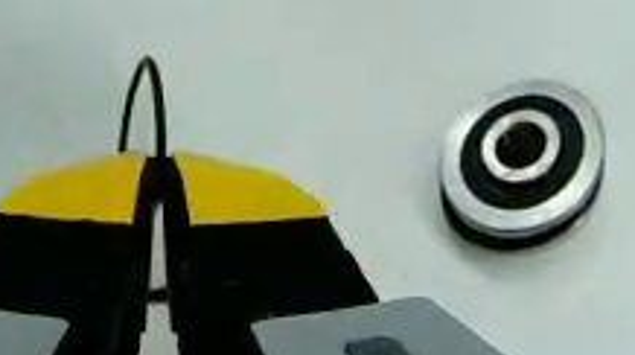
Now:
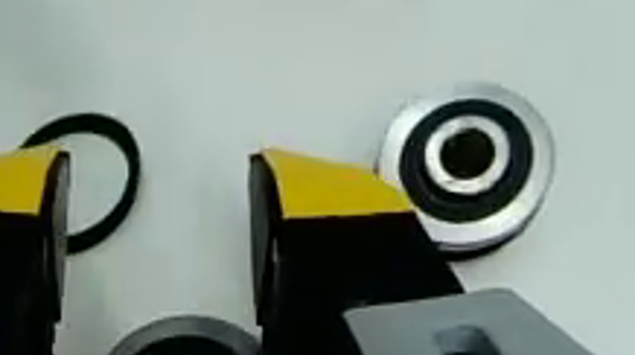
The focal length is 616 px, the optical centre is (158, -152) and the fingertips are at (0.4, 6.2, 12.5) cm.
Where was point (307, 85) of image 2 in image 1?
[371, 108]
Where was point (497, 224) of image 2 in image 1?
[553, 208]
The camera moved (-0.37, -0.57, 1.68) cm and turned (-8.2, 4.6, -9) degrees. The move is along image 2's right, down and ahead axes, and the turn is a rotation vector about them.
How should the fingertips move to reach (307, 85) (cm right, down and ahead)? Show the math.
Same point in image 1: (371, 108)
Lens distortion: too large to triangulate
Depth by eye ≈ 16.6 cm
Right of the camera ≈ 4.3 cm
Down from the camera ≈ 6.9 cm
Offset = (right, down, depth) − fingertips = (4.3, 6.9, 16.6) − (0.4, 6.2, 12.5) = (3.9, 0.7, 4.1) cm
Between the fingers? no
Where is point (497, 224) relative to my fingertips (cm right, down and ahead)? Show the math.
Same point in image 1: (553, 208)
Lens distortion: too large to triangulate
Depth by eye ≈ 9.8 cm
Right of the camera ≈ 7.2 cm
Down from the camera ≈ 8.0 cm
Offset = (right, down, depth) − fingertips = (7.2, 8.0, 9.8) − (0.4, 6.2, 12.5) = (6.8, 1.8, -2.7) cm
Between the fingers? no
